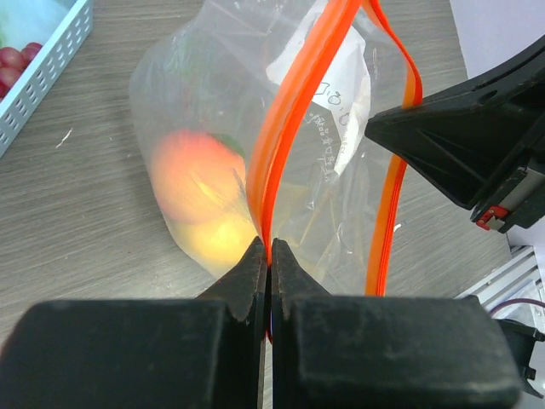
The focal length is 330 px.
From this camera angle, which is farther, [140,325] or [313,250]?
[313,250]

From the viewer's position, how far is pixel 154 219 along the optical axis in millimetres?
364

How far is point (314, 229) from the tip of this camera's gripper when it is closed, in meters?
0.30

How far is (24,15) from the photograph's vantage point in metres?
0.32

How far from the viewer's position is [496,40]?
0.62 meters

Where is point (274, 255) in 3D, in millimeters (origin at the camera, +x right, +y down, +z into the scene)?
(1, 17, 119)

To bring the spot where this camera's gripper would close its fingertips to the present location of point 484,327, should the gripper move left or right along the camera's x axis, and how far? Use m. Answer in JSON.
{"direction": "right", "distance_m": 0.024}

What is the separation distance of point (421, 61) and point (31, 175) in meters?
0.59

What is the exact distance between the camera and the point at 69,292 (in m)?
0.33

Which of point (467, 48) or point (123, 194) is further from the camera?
point (467, 48)

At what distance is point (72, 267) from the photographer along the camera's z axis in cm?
32.7

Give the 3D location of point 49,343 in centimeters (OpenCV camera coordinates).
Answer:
(-2.2, 1.3, 3.2)

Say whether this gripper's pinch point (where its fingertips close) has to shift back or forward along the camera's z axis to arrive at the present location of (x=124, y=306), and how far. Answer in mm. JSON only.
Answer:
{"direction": "back", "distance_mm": 115}

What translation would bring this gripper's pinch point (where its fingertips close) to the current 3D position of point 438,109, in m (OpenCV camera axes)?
(0.089, -0.068, 0.025)

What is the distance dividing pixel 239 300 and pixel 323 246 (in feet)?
1.23

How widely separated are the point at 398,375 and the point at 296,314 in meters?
0.01

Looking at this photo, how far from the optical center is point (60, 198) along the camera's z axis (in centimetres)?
32.6

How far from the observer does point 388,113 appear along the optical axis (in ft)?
0.68

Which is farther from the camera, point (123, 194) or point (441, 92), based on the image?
point (123, 194)

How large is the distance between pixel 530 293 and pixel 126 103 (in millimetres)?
803

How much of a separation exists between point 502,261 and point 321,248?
16.85 inches

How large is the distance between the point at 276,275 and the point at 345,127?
147mm

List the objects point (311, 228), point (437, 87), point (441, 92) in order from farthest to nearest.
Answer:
point (437, 87) → point (311, 228) → point (441, 92)

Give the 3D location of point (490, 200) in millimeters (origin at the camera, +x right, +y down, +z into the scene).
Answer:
(110, -3, 168)

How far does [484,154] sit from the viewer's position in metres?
0.17

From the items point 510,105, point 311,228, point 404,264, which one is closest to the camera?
point 510,105

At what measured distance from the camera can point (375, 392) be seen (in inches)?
1.17
